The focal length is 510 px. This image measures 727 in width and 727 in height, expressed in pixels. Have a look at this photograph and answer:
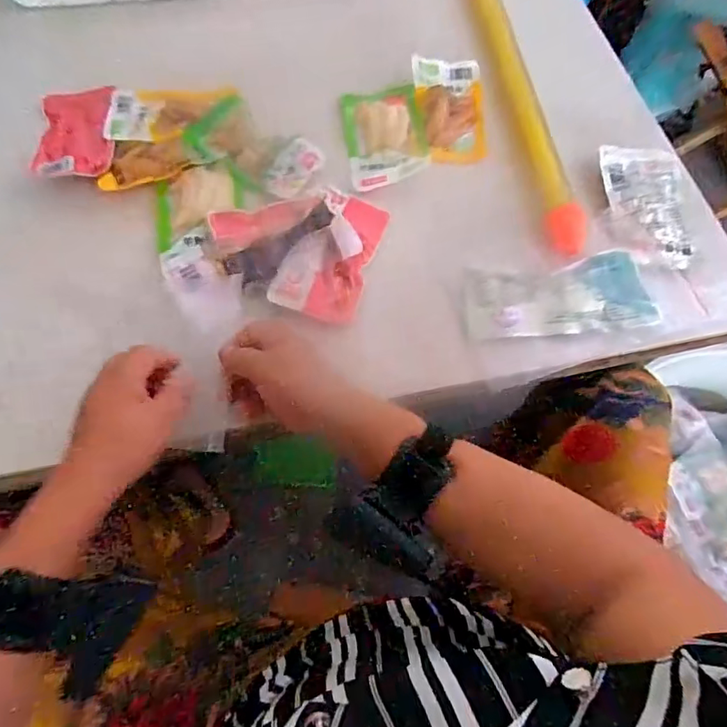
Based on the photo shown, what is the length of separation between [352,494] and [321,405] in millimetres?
65

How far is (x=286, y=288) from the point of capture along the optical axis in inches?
17.49

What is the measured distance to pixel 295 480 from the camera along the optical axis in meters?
0.348

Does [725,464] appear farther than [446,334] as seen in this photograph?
Yes

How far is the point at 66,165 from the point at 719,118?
112.2cm

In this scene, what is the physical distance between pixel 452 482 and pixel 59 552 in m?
0.235

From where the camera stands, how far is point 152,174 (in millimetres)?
480

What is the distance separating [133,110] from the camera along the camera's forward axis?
20.72 inches

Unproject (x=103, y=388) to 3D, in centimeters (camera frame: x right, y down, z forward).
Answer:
(-16.9, 1.6, 32.7)

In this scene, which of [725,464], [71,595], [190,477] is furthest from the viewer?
[725,464]

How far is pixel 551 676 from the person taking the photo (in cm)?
21.4

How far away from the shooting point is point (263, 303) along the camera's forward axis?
43.7cm

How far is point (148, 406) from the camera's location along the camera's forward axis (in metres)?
0.333

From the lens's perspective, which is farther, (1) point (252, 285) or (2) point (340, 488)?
(1) point (252, 285)

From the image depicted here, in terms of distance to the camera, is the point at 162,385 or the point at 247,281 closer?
the point at 162,385

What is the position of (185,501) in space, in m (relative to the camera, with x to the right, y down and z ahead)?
(-0.116, 0.089, 0.328)

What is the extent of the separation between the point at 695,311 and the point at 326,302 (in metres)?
0.317

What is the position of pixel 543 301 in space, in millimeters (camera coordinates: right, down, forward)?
(158, -55, 447)

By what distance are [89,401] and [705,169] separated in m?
1.258

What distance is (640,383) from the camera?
45.8 centimetres

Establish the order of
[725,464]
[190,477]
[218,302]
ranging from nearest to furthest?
[190,477]
[218,302]
[725,464]

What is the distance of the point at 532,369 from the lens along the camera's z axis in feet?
1.452

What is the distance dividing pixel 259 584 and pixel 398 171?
39.2 cm
